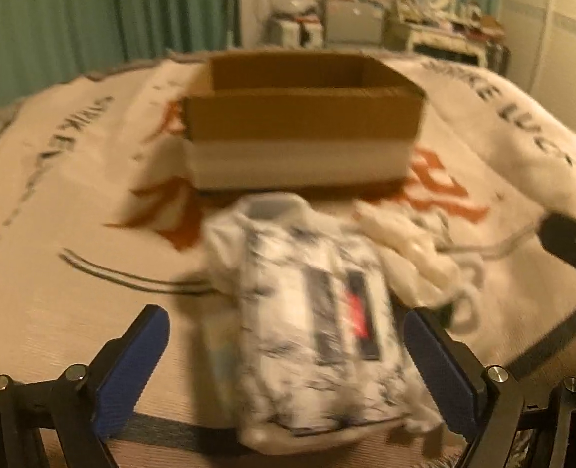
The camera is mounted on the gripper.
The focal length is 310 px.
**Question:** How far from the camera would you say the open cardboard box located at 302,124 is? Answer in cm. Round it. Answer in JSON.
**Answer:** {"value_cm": 23}

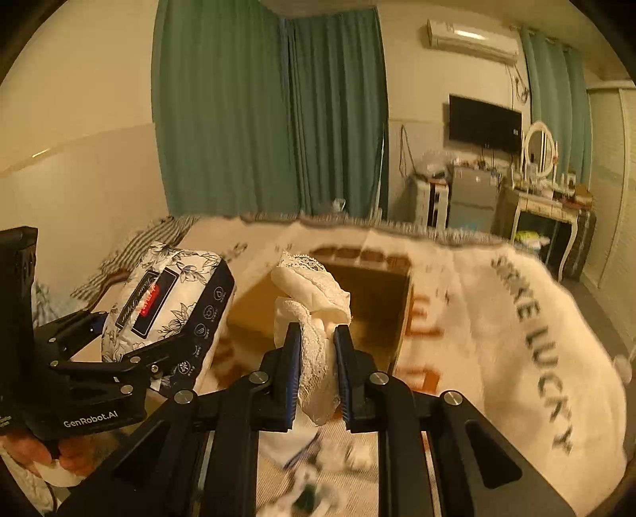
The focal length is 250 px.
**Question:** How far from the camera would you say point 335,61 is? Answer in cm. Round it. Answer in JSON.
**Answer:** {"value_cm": 172}

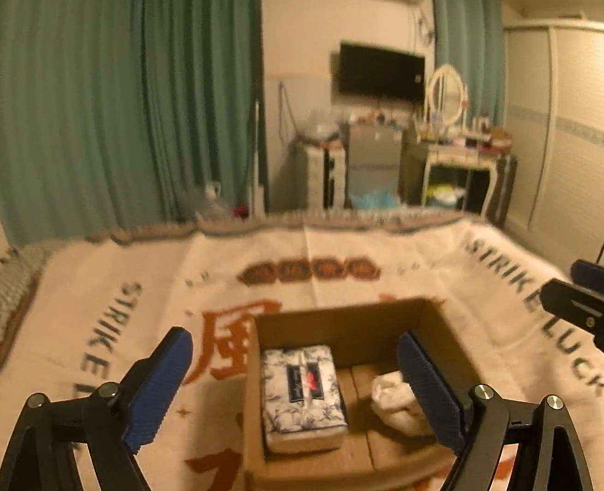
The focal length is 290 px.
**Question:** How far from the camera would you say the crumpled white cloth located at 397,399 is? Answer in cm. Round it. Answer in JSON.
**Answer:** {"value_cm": 27}

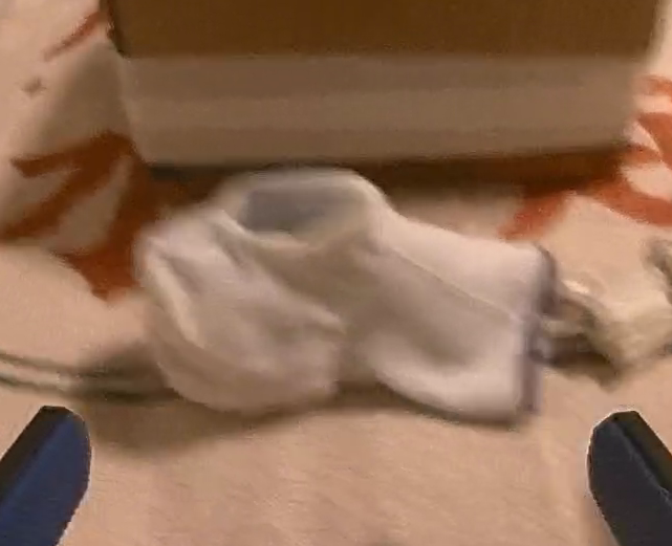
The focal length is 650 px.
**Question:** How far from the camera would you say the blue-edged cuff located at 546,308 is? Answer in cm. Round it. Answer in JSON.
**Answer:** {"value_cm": 21}

